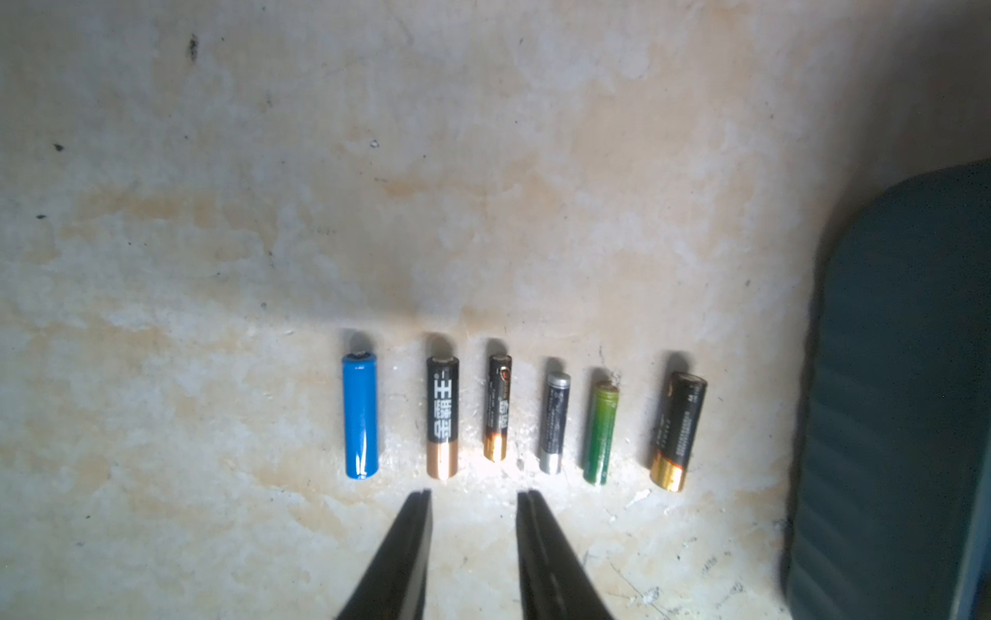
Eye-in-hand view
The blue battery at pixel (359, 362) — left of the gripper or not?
Yes

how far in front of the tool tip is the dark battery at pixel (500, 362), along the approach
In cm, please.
5.8 centimetres

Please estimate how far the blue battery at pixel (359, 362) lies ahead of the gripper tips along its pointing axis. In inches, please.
2.1 inches

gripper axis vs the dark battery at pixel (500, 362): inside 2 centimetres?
Yes

